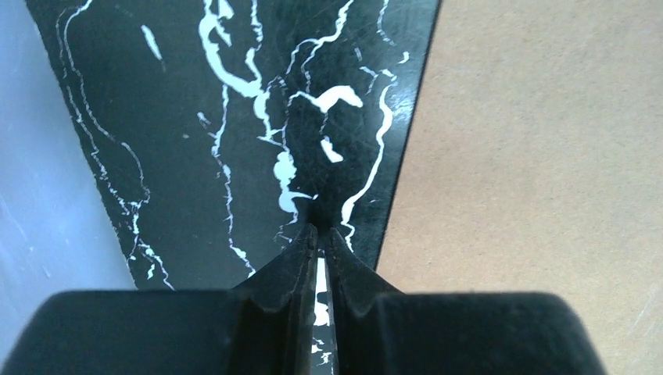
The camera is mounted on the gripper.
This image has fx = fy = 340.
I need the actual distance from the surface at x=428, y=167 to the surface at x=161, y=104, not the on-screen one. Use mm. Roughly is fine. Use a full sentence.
The real-world distance between the surface at x=428, y=167 and the surface at x=161, y=104 is approximately 99 mm.

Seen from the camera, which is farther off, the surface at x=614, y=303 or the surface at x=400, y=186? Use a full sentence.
In terms of distance to the camera, between the surface at x=614, y=303 and the surface at x=400, y=186 the larger belongs to the surface at x=614, y=303.

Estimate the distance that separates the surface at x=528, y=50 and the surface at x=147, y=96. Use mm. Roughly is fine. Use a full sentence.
Between the surface at x=528, y=50 and the surface at x=147, y=96, the distance is 126 mm.

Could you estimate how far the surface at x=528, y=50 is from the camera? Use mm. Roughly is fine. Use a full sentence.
The estimated depth of the surface at x=528, y=50 from the camera is 104 mm.

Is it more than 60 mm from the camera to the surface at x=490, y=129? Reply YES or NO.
YES

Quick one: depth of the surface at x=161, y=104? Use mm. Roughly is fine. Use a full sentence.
The camera is separated from the surface at x=161, y=104 by 118 mm.

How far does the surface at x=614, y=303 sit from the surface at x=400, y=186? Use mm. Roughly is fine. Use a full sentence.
In the real scene, the surface at x=400, y=186 and the surface at x=614, y=303 are separated by 132 mm, point to point.

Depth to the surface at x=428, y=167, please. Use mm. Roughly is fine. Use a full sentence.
The z-distance from the camera to the surface at x=428, y=167 is 128 mm.

